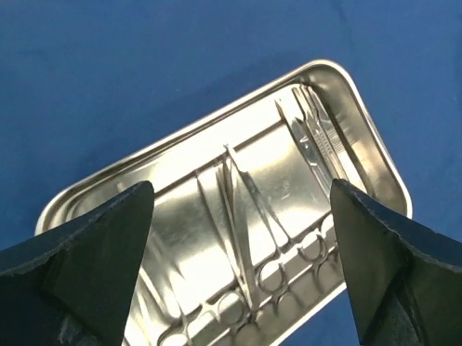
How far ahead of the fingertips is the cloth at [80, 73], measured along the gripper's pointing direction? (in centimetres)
About 11.8 centimetres.
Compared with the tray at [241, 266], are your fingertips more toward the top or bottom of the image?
Top.
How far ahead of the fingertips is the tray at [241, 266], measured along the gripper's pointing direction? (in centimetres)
About 2.5 centimetres.
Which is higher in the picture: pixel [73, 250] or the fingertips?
The fingertips.
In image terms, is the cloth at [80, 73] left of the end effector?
Yes.
